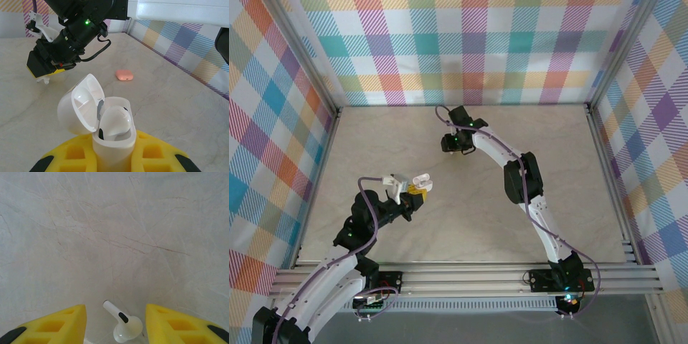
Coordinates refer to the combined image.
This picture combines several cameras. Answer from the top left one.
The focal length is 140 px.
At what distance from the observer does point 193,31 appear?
682mm

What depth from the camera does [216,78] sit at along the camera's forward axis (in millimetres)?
666

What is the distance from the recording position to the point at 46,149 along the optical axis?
0.250 meters

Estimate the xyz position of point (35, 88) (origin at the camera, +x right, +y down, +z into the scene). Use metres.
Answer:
(-0.192, 0.005, 0.348)

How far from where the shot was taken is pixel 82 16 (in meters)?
0.255

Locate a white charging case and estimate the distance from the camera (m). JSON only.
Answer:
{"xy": [114, 143], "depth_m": 0.058}

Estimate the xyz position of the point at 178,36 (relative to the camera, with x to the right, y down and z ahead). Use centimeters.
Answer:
(34.9, -26.6, 73.5)

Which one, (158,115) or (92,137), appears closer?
(92,137)

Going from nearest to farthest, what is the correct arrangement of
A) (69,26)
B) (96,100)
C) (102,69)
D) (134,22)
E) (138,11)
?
(96,100) → (138,11) → (69,26) → (102,69) → (134,22)

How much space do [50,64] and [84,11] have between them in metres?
0.133

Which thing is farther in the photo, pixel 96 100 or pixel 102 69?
pixel 102 69

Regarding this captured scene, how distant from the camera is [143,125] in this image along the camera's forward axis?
0.357m

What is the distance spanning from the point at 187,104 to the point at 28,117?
18.71 inches

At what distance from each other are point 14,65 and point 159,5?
392 mm

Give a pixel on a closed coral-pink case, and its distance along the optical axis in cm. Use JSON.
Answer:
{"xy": [124, 74], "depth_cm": 47.4}

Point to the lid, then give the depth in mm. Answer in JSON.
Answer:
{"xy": [82, 104], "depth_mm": 68}

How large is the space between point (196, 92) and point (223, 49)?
0.349 metres

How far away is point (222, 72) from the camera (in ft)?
2.116

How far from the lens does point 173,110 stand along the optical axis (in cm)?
43.6

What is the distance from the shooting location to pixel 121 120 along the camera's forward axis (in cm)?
6.4
